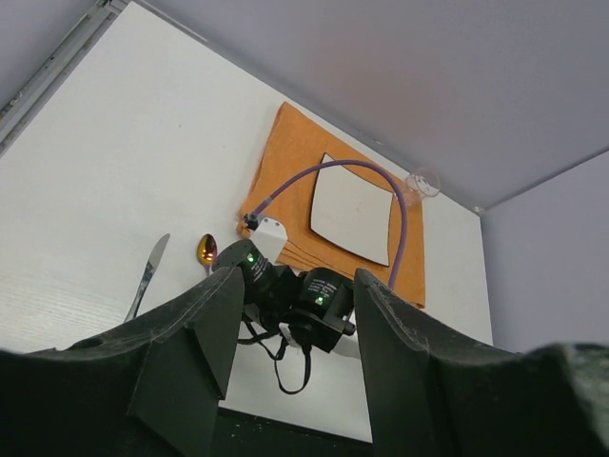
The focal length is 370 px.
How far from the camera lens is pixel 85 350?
64mm

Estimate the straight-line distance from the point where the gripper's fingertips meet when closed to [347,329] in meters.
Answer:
0.254

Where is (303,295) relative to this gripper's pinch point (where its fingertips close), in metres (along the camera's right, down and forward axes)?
(-0.001, 0.053, 0.256)

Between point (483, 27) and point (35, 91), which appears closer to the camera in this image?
point (35, 91)

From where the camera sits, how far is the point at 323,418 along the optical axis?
636 millimetres

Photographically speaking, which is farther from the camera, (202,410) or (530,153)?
(530,153)

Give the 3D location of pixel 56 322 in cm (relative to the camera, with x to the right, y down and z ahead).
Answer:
(-33.7, 12.0, 49.2)

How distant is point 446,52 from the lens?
0.815 m

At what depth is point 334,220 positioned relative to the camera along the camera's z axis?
809 millimetres

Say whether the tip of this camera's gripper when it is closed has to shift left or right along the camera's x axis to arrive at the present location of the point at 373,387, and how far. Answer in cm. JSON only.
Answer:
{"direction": "right", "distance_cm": 2.2}

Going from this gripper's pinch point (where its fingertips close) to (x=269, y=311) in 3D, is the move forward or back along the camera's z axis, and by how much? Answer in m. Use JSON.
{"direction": "forward", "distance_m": 0.272}

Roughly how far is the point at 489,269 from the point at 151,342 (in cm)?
121.0

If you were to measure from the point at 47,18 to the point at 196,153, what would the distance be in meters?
0.314

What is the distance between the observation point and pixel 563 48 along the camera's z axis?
2.525 feet

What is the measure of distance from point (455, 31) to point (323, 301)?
0.687m

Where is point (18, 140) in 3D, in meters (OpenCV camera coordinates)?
(-0.438, -0.139, 0.555)

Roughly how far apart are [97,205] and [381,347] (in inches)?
23.82

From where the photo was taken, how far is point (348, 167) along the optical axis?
90.7 centimetres

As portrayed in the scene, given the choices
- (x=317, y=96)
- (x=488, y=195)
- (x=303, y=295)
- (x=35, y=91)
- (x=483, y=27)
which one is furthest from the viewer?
(x=488, y=195)

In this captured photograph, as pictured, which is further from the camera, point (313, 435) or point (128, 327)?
point (313, 435)

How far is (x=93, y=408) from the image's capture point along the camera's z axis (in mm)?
54

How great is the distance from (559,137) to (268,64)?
0.767 metres

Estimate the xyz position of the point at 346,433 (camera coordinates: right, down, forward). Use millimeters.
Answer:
(67, 352, 647)

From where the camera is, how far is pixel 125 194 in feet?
1.991

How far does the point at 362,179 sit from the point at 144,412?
87.6 centimetres

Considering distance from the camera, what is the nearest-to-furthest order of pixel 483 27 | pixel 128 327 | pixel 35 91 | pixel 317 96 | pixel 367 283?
1. pixel 128 327
2. pixel 367 283
3. pixel 35 91
4. pixel 483 27
5. pixel 317 96

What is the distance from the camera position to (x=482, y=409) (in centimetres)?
4.4
